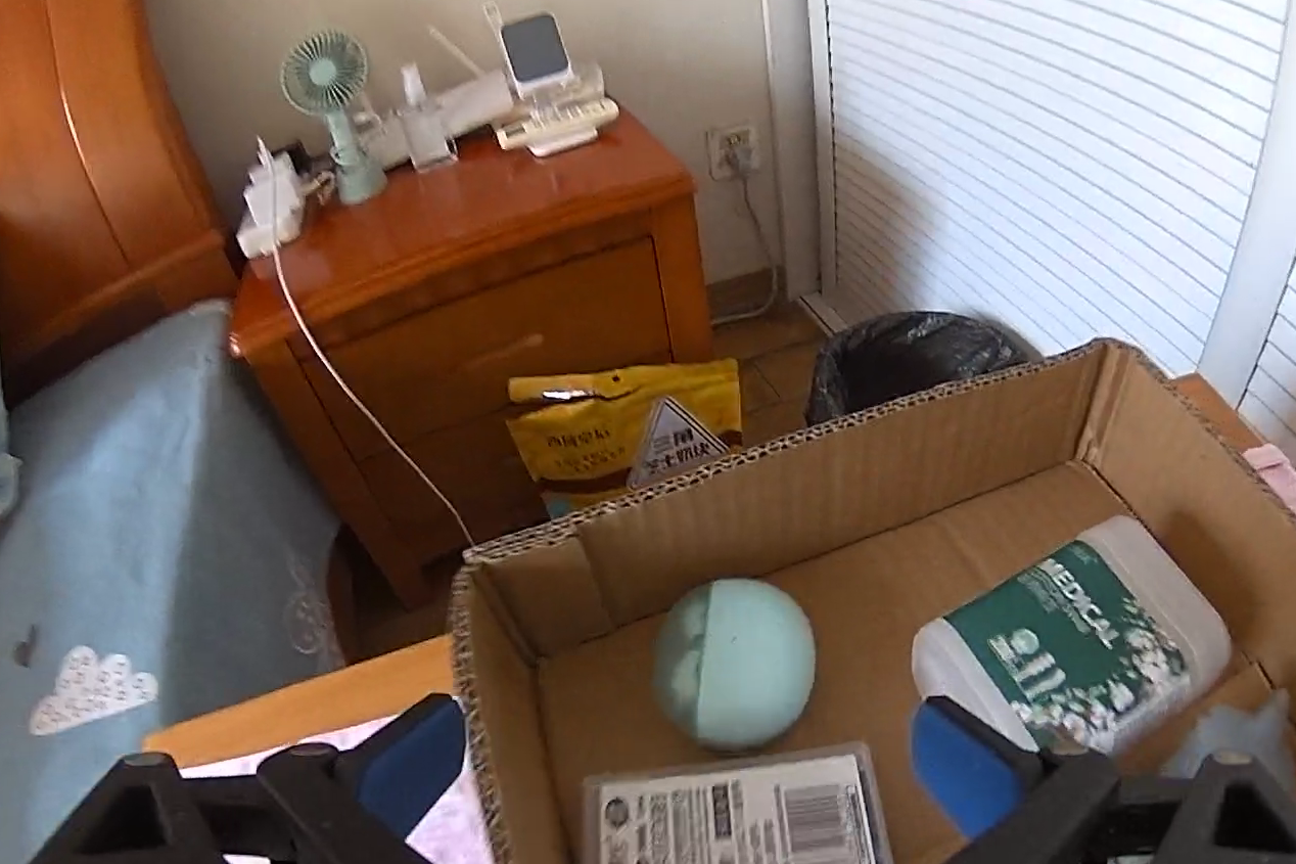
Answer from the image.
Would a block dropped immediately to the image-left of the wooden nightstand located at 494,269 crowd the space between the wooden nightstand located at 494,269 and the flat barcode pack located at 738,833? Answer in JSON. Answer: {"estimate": "no"}
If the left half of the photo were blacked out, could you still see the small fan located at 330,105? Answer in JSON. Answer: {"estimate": "no"}
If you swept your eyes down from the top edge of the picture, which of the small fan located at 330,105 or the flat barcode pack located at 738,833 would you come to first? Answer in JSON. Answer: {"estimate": "the small fan"}
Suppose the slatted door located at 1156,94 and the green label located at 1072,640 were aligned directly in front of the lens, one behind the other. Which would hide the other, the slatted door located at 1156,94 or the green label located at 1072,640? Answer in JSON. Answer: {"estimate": "the green label"}
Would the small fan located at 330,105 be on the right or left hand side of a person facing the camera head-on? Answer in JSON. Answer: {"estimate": "right"}
